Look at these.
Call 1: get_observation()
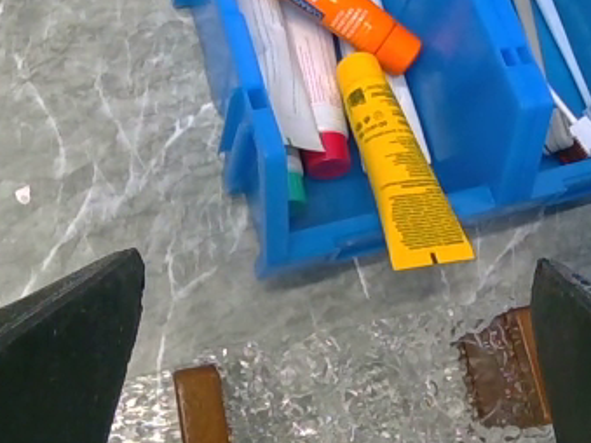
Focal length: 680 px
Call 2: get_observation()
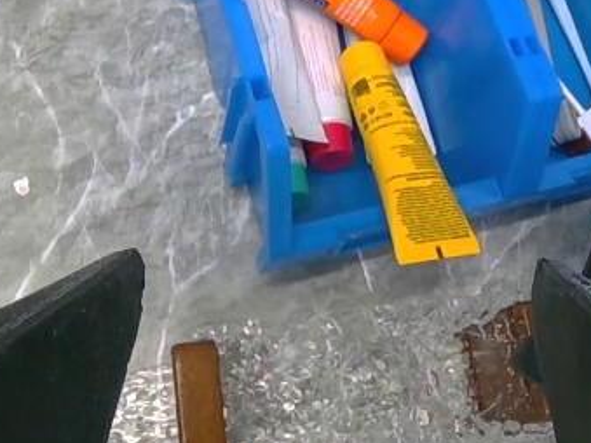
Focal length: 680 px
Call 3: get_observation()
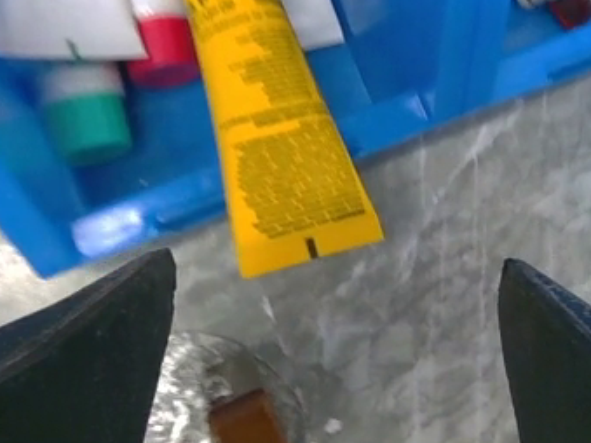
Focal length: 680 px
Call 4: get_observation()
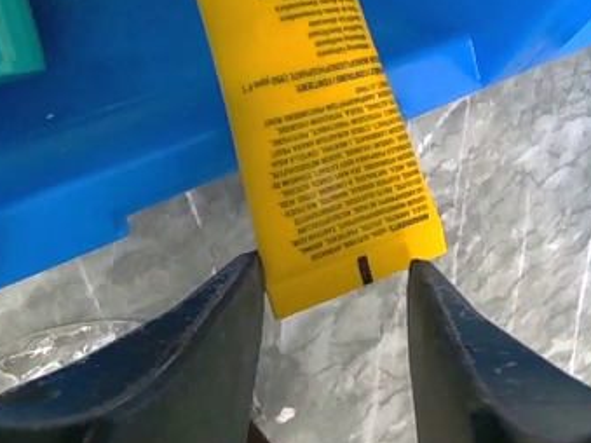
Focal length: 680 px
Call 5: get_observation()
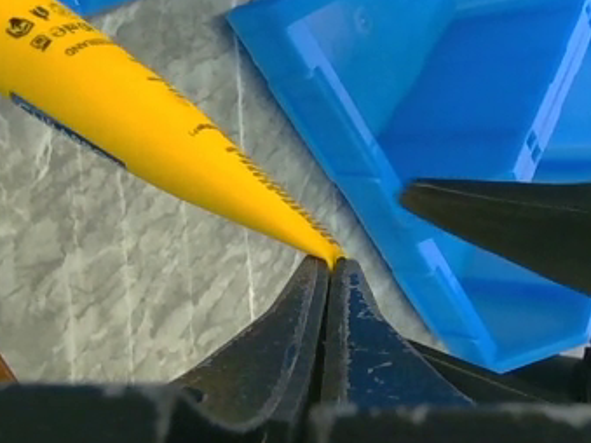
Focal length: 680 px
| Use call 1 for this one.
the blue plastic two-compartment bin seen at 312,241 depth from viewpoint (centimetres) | 36.2 |
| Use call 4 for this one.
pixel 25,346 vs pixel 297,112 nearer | pixel 297,112 |
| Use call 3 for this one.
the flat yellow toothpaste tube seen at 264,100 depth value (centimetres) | 21.8 |
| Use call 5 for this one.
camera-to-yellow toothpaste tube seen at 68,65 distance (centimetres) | 15.0 |
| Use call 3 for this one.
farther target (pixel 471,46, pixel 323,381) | pixel 323,381 |
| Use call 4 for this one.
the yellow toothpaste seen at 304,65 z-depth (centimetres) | 14.0 |
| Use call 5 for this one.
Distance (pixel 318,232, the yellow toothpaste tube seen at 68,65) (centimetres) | 6.4 |
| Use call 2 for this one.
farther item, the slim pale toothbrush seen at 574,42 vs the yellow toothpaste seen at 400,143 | slim pale toothbrush |
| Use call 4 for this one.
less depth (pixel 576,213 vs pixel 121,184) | pixel 121,184 |
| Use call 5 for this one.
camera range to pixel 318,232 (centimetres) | 14.5 |
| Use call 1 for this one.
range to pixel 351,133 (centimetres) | 43.3 |
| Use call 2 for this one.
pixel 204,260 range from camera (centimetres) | 39.7 |
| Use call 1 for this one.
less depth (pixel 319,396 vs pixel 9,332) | pixel 9,332 |
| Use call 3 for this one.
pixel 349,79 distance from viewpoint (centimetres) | 29.1 |
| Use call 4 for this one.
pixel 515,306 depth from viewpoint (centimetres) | 27.8 |
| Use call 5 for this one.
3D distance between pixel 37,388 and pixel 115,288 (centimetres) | 29.4 |
